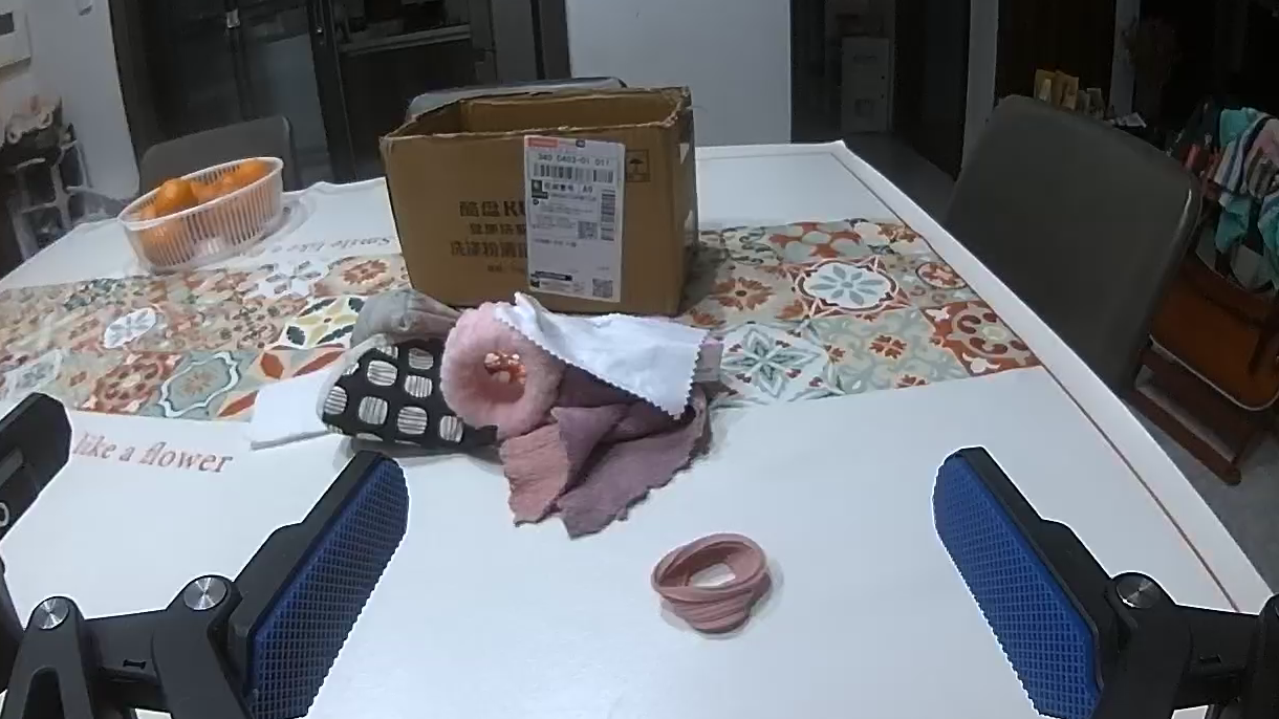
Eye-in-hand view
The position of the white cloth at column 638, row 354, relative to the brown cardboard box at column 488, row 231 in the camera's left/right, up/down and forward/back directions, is 12.3cm right, 7.8cm down and 11.3cm back.
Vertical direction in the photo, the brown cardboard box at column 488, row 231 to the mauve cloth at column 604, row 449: down.
